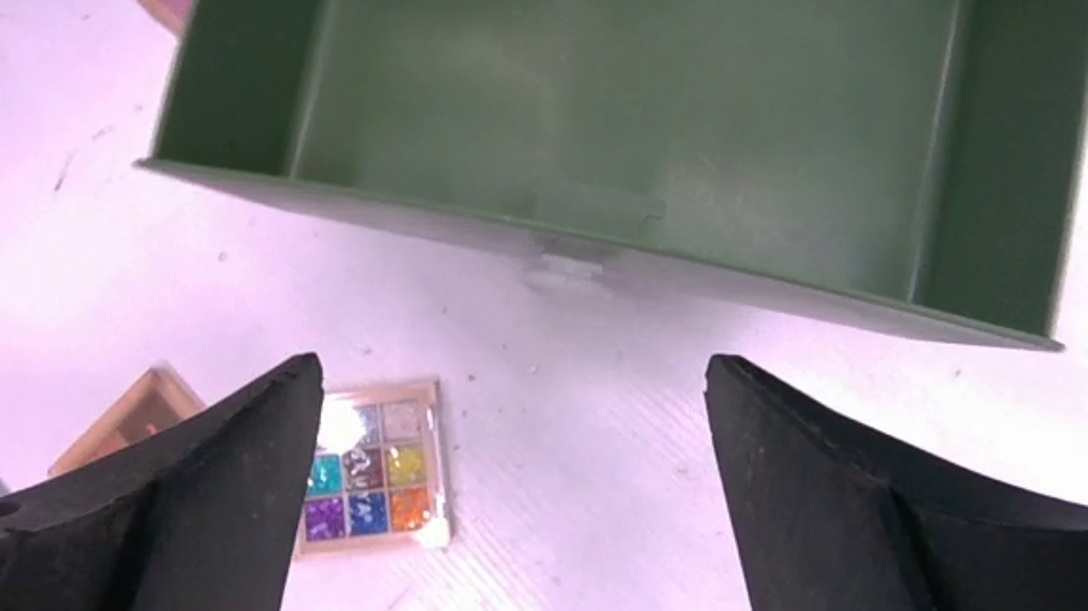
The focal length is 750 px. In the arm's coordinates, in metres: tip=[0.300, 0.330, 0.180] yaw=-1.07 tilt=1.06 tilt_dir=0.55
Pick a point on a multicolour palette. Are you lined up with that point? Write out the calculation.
Multicolour palette: pixel (373, 494)
Going straight down, the gripper lands at: (550, 402)
Error right in the picture ≈ -0.079 m
Error up in the picture ≈ -0.039 m
Picture right, in the arm's axes = (cos(yaw), sin(yaw)) = (cos(-1.07), sin(-1.07)) = (0.480, -0.877)
Picture up, in the arm's axes = (-sin(yaw), cos(yaw)) = (0.877, 0.480)
Move = error right · picture right + error up · picture up = -0.079 · (0.480, -0.877) + (-0.039) · (0.877, 0.480) = (-0.072, 0.051) m
New position = tip + move = (0.300, 0.330) + (-0.072, 0.051) = (0.228, 0.381) m
Length of the move = √((-0.072)² + 0.051²) = 0.088 m
Lined up (within 0.02 m)? 0.088 ≥ 0.02, so no
